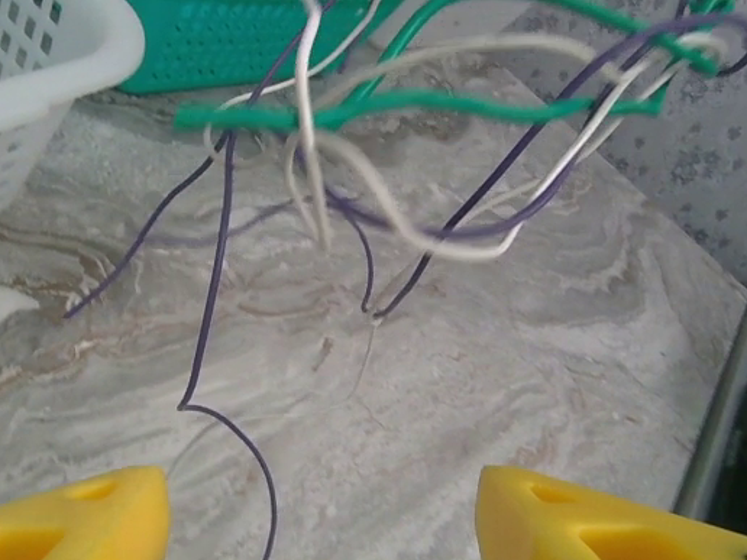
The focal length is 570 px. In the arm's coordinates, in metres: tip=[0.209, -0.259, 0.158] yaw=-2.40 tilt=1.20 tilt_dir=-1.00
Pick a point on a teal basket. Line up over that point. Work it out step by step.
Teal basket: at (214, 0)
Spot straight below the gripper: below the image
Gap right in the image ≈ -0.039 m
Gap up in the image ≈ 0.266 m
Image right, in the arm's axes = (cos(yaw), sin(yaw)) = (cos(-2.40), sin(-2.40)) = (-0.737, -0.675)
Image up, in the arm's axes = (-sin(yaw), cos(yaw)) = (0.675, -0.737)
Move = gap right · image right + gap up · image up = -0.039 · (-0.737, -0.675) + 0.266 · (0.675, -0.737) = (0.208, -0.170) m
Target = tip + move = (0.209, -0.259) + (0.208, -0.170) = (0.417, -0.429) m
Distance to move = √(0.208² + (-0.170)²) = 0.269 m
Lined up before the move (within 0.02 m)? 0.269 ≥ 0.02, so no
